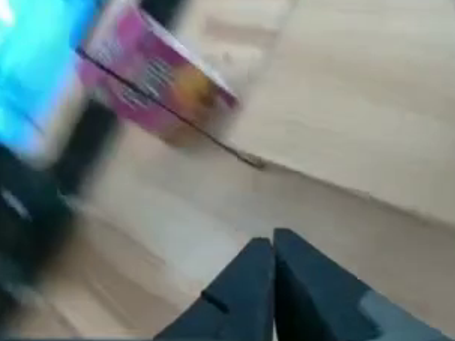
[request] How much length does the pink Raisin Bran cereal box at (177, 98) have?
[a] 6.0 centimetres
[b] 21.5 centimetres
[c] 11.4 centimetres
[d] 40.6 centimetres
[reply] c
[request] Compared to 5 centimetres, is the pink Raisin Bran cereal box at (177, 98) wider?
[a] Yes
[b] No
[reply] a
[request] i need the depth for the pink Raisin Bran cereal box at (177, 98)
[a] 25.8 centimetres
[b] 40.7 centimetres
[reply] b
